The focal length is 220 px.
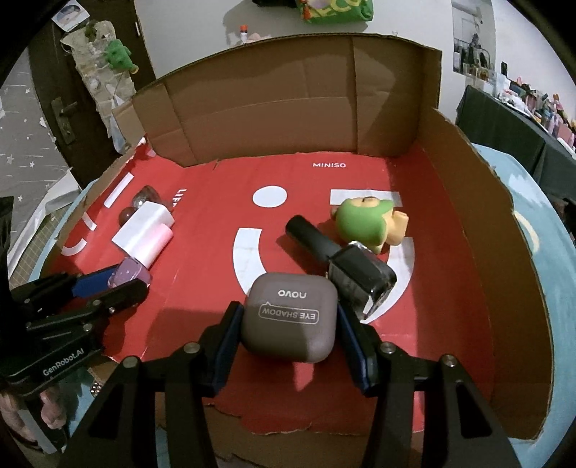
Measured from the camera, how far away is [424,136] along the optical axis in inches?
6.63

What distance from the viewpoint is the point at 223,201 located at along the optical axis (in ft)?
0.682

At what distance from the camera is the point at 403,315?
0.387ft

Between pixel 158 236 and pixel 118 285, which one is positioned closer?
pixel 118 285

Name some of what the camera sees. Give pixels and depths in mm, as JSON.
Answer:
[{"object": "glossy black bottle", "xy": [346, 265], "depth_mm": 109}, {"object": "green rubbery toy", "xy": [367, 225], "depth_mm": 125}, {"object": "matte taupe rounded eye-shadow case", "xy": [292, 320], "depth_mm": 102}, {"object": "corrugated cardboard box", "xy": [288, 101], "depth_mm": 190}]

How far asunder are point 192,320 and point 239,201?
0.118 meters

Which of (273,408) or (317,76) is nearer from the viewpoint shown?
(273,408)

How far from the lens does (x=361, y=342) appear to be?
0.260ft

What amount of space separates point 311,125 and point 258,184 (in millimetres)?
87

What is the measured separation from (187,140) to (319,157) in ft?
0.572

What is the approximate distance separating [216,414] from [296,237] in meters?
0.117

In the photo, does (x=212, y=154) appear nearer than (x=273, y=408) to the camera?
No

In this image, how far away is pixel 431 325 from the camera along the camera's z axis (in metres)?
0.107

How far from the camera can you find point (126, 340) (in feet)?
0.417

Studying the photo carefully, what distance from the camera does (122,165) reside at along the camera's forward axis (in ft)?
0.682

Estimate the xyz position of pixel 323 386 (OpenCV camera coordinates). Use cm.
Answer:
(1.8, 7.3, 10.2)

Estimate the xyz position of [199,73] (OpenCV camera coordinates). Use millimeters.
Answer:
(-96, -192, 168)

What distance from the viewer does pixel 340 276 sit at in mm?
112
